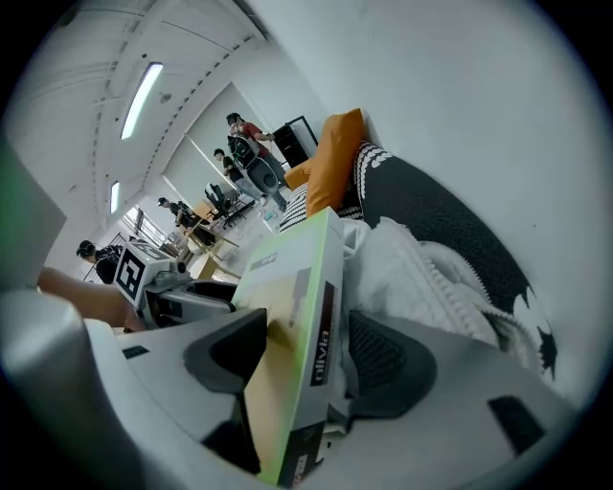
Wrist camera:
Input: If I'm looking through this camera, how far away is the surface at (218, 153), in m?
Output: About 2.351 m.
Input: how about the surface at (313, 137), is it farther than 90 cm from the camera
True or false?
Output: True.
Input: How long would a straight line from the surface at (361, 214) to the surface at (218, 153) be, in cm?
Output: About 312.9 cm.
